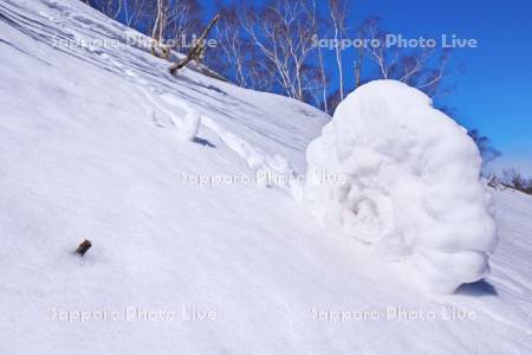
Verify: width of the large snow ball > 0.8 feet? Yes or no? Yes.
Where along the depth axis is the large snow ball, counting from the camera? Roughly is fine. Approx. 5 feet.
